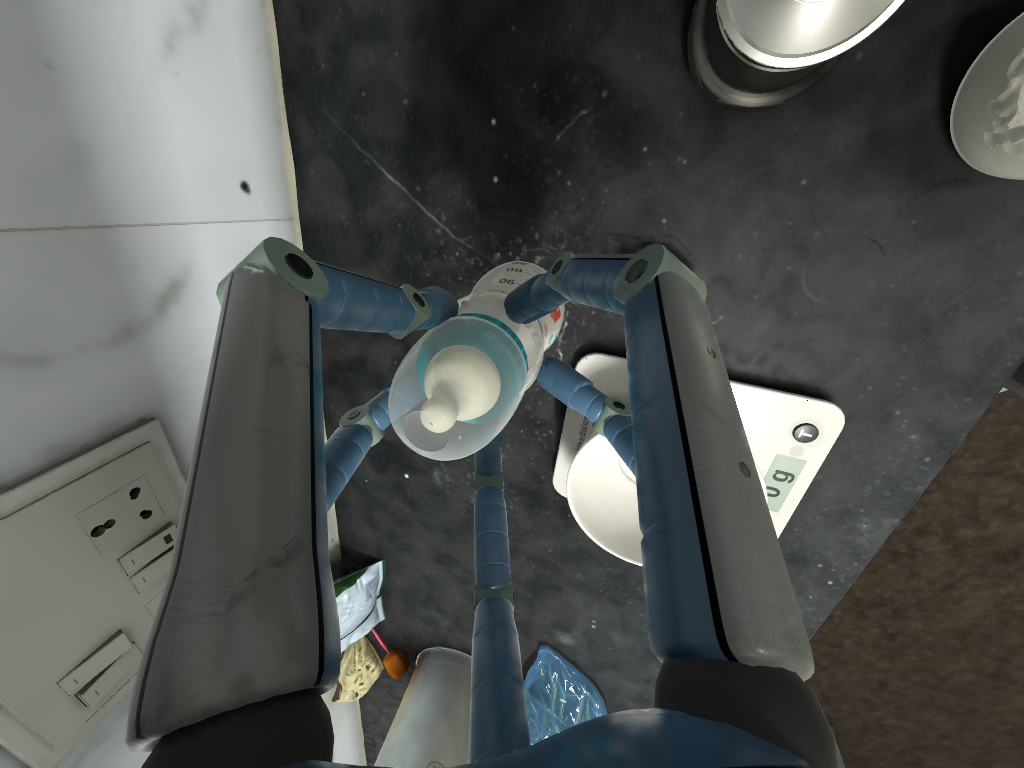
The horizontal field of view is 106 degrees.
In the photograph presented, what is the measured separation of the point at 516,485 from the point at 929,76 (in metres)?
0.453

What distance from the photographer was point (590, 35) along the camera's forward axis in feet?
0.895

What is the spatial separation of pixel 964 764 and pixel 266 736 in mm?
2698

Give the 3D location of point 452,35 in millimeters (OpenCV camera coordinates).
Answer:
(-46, -267, 297)

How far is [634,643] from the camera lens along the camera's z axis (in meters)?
0.508

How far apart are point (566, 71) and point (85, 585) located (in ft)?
1.698

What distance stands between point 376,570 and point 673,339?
25.40 inches

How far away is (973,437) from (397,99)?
61.85 inches

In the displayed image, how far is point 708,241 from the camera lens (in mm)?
302

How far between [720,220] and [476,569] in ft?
0.979

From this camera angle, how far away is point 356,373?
0.460 m

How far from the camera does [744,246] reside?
0.297 metres

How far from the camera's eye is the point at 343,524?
58.8 cm

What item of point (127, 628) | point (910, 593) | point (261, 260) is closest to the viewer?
point (261, 260)

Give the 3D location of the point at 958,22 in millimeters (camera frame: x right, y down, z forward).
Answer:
(257, -208, 223)

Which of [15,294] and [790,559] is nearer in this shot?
[15,294]

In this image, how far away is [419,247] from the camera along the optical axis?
37.3 cm

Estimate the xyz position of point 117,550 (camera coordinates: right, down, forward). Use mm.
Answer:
(-305, 129, 300)

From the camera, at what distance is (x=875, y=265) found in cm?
27.8

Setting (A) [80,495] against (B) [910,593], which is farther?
(B) [910,593]

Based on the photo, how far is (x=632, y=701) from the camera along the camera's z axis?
55.7 centimetres

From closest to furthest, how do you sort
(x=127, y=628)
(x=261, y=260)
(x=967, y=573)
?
(x=261, y=260) < (x=127, y=628) < (x=967, y=573)

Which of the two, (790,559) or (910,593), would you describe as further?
(910,593)
